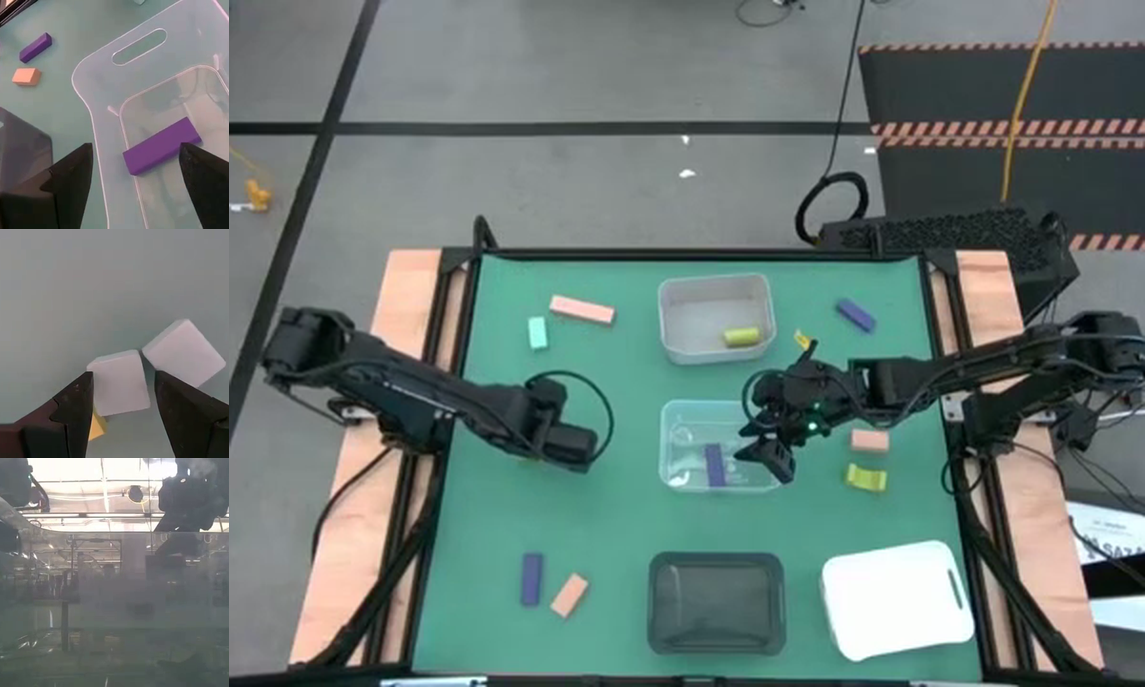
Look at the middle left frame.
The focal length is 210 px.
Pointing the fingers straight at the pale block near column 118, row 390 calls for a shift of 0.3 centimetres to the left and 0.6 centimetres down.
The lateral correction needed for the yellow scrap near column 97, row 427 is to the left.
